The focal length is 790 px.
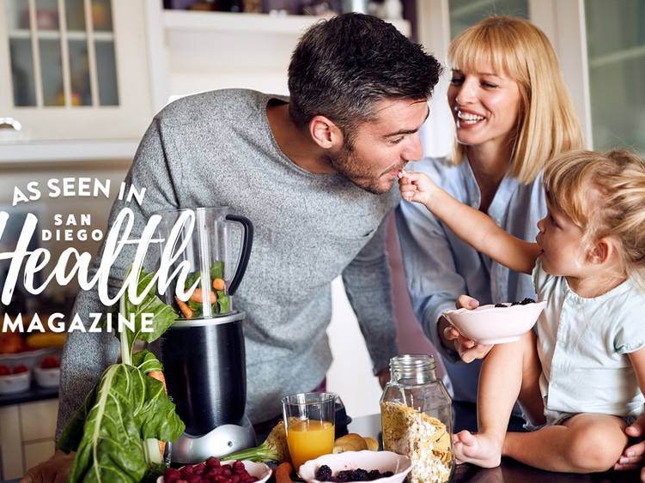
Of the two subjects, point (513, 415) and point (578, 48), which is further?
point (578, 48)

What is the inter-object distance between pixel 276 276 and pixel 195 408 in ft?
1.54

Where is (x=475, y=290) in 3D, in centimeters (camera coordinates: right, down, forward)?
(33, 11, 170)

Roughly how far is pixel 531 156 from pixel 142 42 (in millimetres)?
1570

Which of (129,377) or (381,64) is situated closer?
(129,377)

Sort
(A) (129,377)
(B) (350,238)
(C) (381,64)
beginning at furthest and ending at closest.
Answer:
(B) (350,238) > (C) (381,64) > (A) (129,377)

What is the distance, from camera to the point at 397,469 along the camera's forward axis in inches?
40.7

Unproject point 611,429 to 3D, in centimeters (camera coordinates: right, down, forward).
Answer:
(41, 27, 111)

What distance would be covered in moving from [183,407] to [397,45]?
73 cm

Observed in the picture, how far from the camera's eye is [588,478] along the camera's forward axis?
1.08 m

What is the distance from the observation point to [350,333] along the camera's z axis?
314 cm

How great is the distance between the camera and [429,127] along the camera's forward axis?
10.9 ft

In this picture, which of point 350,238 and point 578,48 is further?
point 578,48

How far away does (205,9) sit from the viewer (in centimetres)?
281

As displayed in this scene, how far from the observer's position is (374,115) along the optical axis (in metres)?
1.44

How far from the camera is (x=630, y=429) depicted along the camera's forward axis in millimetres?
1114

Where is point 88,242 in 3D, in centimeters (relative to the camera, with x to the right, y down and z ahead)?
(-92, 0, 308)

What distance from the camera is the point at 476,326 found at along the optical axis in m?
1.10

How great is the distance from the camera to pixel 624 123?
7.50 ft

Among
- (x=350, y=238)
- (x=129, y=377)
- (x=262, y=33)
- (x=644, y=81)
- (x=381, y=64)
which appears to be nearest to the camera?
(x=129, y=377)

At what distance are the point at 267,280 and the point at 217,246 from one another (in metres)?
0.35

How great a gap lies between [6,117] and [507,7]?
5.53 ft

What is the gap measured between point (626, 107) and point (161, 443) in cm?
172
